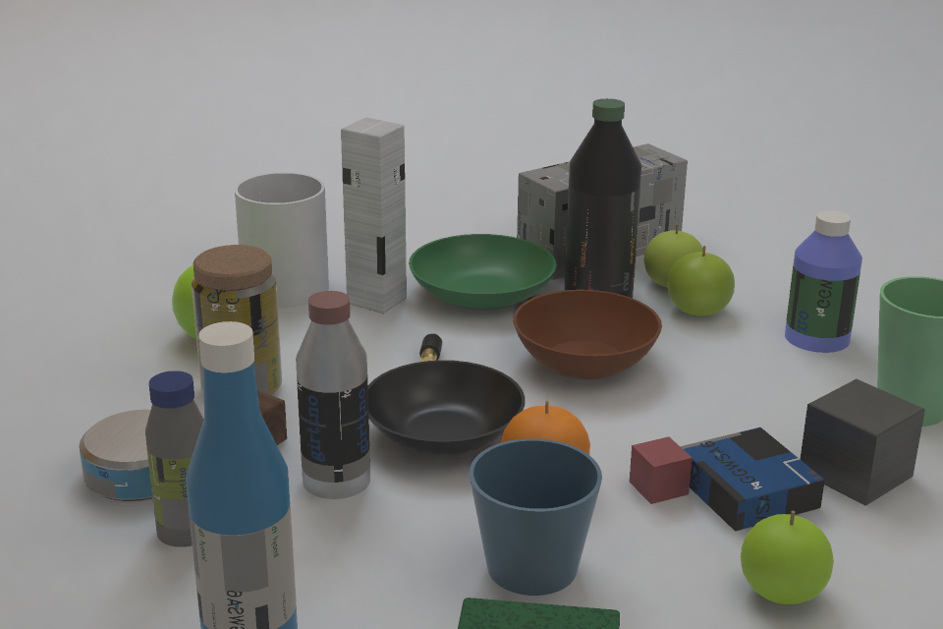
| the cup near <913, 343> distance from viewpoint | 42.7 inches |
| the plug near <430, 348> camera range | 47.6 inches |
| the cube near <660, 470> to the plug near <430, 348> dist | 11.1 inches |
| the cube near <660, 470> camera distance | 39.6 inches |
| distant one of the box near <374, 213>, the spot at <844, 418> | the box near <374, 213> |
